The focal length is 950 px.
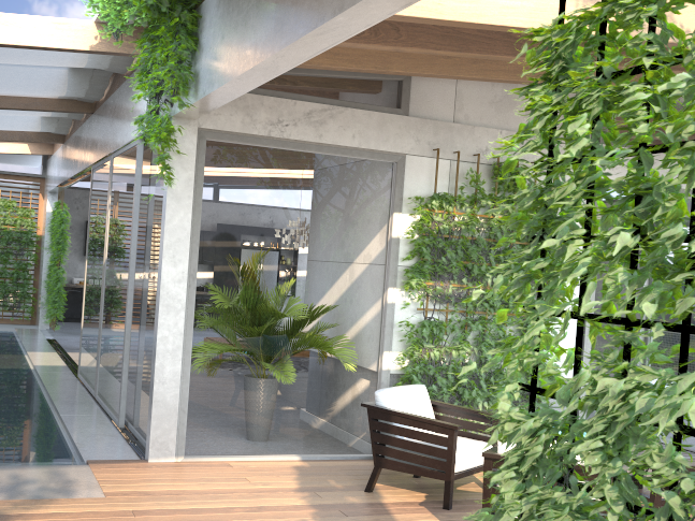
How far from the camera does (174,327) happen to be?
296 inches

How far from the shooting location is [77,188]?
2195cm

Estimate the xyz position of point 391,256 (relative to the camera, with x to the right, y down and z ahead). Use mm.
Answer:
(381, -36, 8210)

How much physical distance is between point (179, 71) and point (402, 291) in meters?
2.79

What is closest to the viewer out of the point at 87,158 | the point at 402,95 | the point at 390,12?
the point at 390,12

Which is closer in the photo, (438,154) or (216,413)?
(216,413)

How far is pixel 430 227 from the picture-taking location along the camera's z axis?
8.18 m

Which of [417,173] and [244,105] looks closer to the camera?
[244,105]

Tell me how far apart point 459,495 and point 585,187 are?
4.95 m

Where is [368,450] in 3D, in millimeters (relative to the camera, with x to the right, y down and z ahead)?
(187, 1649, 8217)

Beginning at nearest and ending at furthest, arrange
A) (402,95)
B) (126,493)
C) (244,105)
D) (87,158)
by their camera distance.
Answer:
(126,493), (244,105), (402,95), (87,158)

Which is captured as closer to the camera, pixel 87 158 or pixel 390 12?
pixel 390 12

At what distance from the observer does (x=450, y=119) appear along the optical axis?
8.42m

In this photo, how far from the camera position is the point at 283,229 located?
25.9ft

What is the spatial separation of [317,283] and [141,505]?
2554mm

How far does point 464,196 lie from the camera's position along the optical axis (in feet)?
27.8

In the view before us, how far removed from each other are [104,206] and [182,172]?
377cm

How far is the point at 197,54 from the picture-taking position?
675 centimetres

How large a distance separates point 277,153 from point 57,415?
390 centimetres

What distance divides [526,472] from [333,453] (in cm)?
558

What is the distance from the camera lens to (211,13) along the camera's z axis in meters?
6.42

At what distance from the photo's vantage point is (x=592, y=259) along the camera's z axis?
2.38m

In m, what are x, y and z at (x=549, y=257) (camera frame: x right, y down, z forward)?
(0.57, -0.01, 2.67)
